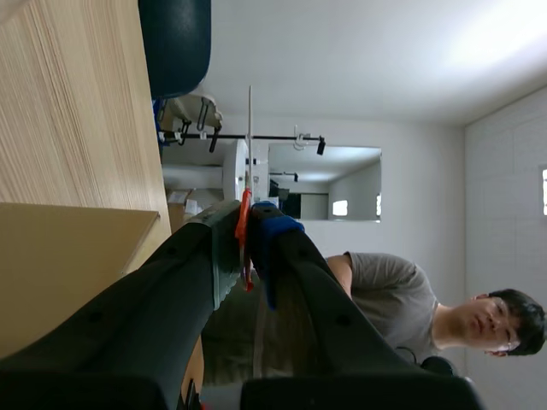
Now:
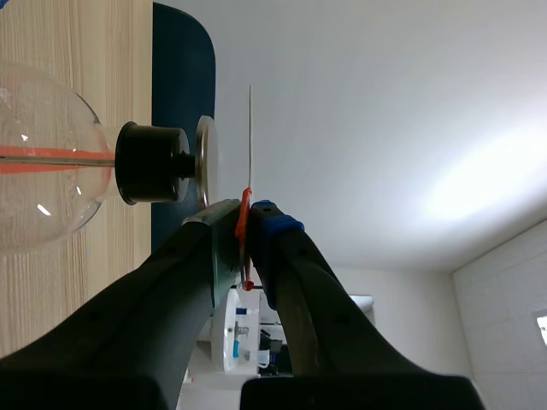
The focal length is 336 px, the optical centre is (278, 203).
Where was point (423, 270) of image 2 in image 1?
[437, 122]
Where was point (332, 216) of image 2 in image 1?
[348, 60]
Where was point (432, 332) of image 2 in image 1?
[435, 183]
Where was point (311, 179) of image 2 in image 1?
[327, 13]
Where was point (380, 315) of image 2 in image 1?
[387, 166]
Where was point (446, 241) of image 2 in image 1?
[469, 90]
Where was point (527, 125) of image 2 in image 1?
out of view
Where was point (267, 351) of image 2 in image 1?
[276, 198]
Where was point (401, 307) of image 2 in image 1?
[408, 159]
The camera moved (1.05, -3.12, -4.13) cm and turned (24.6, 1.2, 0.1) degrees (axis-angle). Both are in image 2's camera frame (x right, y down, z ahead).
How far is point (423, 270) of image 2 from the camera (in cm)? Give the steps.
Match in image 1: (437, 122)
Lens distortion: small
Without the rotation = (437, 122) rotated by (-24.6, -1.2, -0.1) degrees = (427, 268)
Parallax in x = 427 - 423 = 4 px, too small to triangulate
Depth ≈ 259.2 cm
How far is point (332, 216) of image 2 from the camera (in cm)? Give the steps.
Match in image 1: (348, 60)
Lens distortion: small
Without the rotation = (348, 60) rotated by (-24.6, -1.2, -0.1) degrees = (335, 212)
Parallax in y = 212 - 216 = -4 px, too small to triangulate
Depth ≈ 186.0 cm
